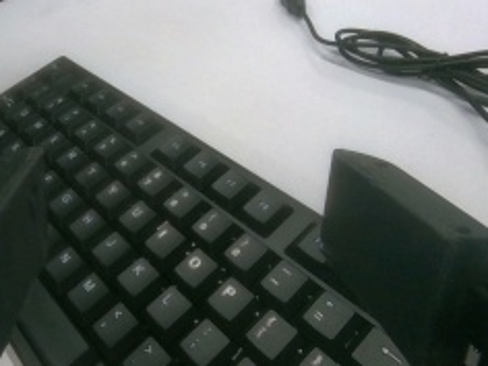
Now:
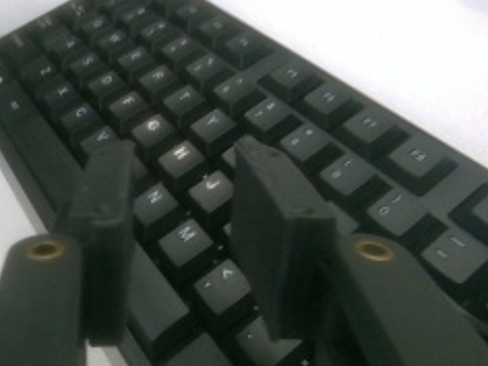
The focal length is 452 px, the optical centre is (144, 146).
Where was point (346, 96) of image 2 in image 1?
[216, 161]
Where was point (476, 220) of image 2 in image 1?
[301, 252]
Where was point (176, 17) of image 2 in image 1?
[88, 103]
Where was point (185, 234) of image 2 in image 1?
[87, 286]
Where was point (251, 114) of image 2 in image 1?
[142, 183]
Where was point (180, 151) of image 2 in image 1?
[87, 218]
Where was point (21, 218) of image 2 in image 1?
out of view
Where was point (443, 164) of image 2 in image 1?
[282, 210]
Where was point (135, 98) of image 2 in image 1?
[53, 176]
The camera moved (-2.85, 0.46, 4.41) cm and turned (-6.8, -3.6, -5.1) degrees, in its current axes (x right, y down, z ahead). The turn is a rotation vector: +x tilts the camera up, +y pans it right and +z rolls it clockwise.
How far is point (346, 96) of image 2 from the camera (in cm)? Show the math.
Same point in image 1: (216, 161)
Lens distortion: small
With the camera's turn undone = (216, 161) rotated by (6.8, 3.6, 5.1) degrees = (246, 115)
Disparity in x = 246 - 346 = -100 px
Pixels from centre = 246 - 144 = 102 px
Depth = (focal length · move right - pixels from centre · move ahead) / disparity = (452 · (-2.85) - 102 · 4.41) / (-100) = (-1288.2 - 449.82) / (-100) = -1738.02 / (-100) = 17.4 cm
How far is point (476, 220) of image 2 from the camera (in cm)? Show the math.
Same point in image 1: (301, 252)
Lens distortion: small
With the camera's turn undone = (301, 252) rotated by (6.8, 3.6, 5.1) degrees = (322, 213)
Disparity in x = 322 - 476 = -154 px
Pixels from centre = 322 - 144 = 178 px
Depth = (focal length · move right - pixels from centre · move ahead) / disparity = (452 · (-2.85) - 178 · 4.41) / (-154) = (-1288.2 - 784.98) / (-154) = -2073.18 / (-154) = 13.5 cm
